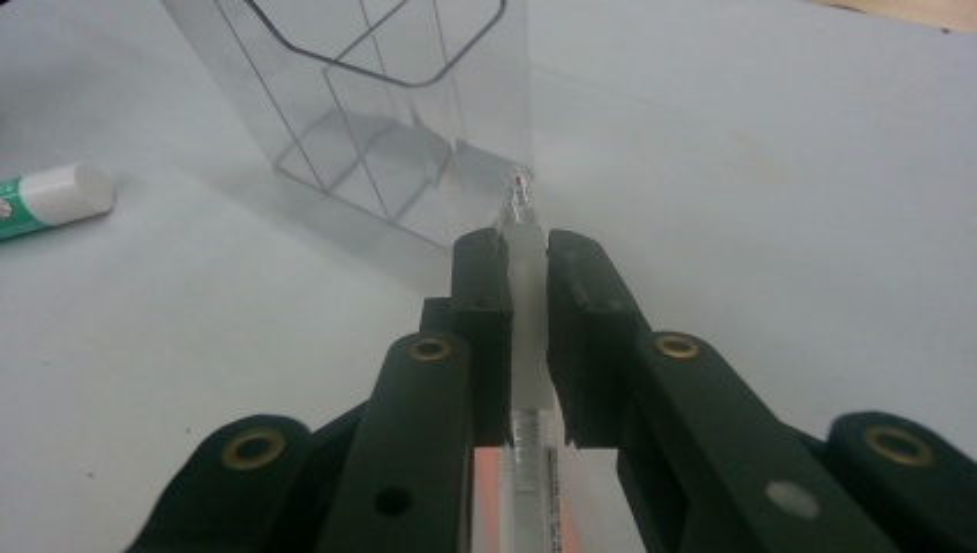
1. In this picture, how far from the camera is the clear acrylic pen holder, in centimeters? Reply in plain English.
The clear acrylic pen holder sits about 15.0 centimetres away.
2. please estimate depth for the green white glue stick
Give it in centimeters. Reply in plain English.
23.6 centimetres or so.
